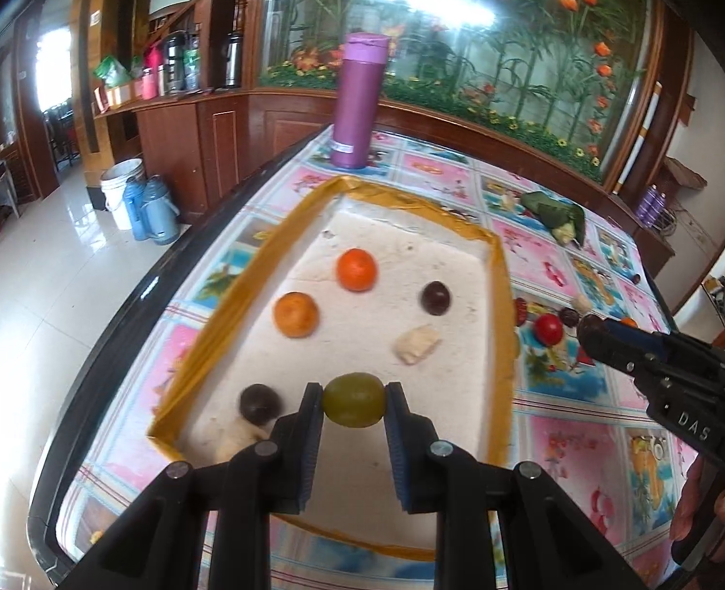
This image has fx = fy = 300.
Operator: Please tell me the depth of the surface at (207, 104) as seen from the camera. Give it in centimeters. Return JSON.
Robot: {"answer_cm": 98.1}
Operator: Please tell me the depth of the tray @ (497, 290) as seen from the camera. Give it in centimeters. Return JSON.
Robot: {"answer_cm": 25.2}
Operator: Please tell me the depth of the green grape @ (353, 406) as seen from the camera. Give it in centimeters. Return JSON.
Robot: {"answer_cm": 10.5}
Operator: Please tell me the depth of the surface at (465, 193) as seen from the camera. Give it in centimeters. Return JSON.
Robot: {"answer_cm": 44.5}
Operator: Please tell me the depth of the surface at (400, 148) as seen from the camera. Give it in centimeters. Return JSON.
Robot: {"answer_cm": 50.8}
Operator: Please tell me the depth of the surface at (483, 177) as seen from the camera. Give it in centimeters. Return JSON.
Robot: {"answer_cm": 49.3}
